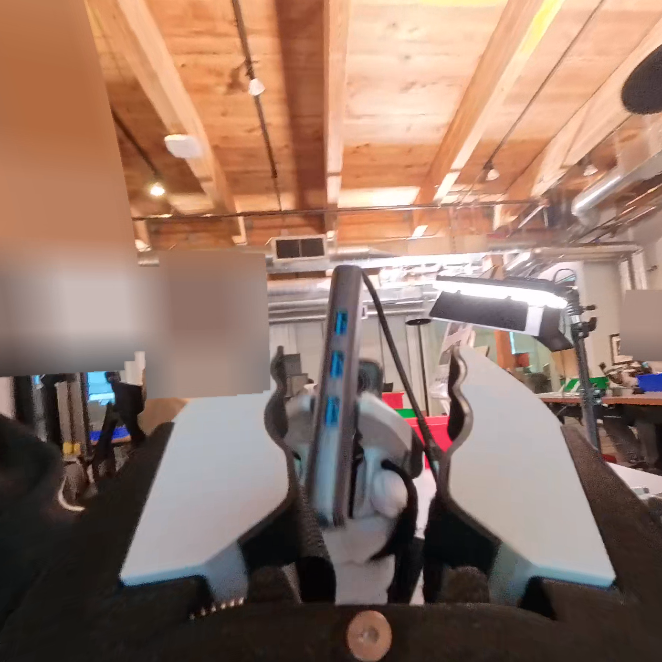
point (134, 96) compared to point (613, 397), nearer: point (613, 397)
farther from viewpoint point (601, 113) vs point (340, 53): point (601, 113)
camera range to point (427, 68): 3.32 m
closest between point (545, 185) and point (225, 104): point (225, 104)
